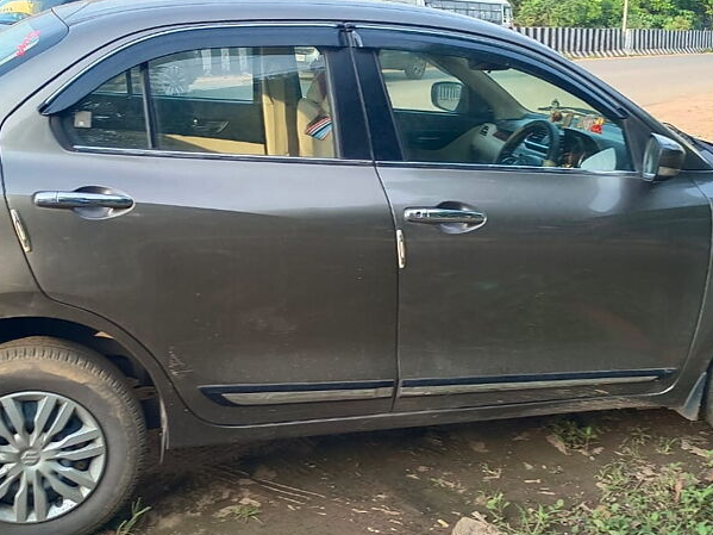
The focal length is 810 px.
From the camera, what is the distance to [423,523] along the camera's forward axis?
9.73 feet

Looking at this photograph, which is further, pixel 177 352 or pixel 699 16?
pixel 699 16

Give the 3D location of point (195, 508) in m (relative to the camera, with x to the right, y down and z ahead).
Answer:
(-0.60, 0.90, 3.04)

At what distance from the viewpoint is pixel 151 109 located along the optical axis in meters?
2.69

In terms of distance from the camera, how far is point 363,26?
9.45 feet

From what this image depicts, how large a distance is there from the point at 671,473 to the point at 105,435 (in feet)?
7.22

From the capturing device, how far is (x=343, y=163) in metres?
2.79

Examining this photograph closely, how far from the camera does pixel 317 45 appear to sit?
9.30 feet

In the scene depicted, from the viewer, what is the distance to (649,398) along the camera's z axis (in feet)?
10.8

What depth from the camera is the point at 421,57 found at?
9.85 ft

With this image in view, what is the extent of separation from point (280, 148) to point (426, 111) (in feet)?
2.34

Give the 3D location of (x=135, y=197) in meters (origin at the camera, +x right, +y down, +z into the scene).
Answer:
(-0.70, -0.22, 2.57)

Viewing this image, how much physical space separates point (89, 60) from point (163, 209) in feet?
1.74

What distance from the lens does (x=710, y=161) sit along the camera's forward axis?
3269mm

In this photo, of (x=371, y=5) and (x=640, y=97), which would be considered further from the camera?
(x=640, y=97)

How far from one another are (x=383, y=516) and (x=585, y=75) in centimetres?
182

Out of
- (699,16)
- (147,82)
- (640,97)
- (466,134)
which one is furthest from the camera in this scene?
(699,16)

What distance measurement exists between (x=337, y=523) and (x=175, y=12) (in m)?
1.88

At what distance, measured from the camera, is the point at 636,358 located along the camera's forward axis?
3.17m

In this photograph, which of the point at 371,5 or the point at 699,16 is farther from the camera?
the point at 699,16

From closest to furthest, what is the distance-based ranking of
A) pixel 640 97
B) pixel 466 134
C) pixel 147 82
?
pixel 147 82, pixel 466 134, pixel 640 97

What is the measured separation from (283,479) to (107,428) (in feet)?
2.65

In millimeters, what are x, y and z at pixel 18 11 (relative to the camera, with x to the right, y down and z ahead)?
(-4638, -3511, 11237)
